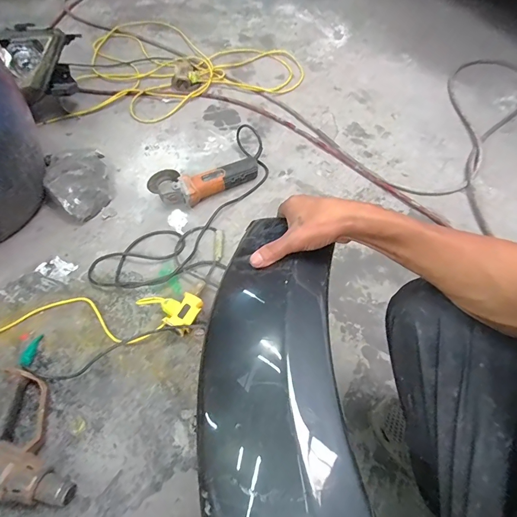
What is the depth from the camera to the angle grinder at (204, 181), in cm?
93.9
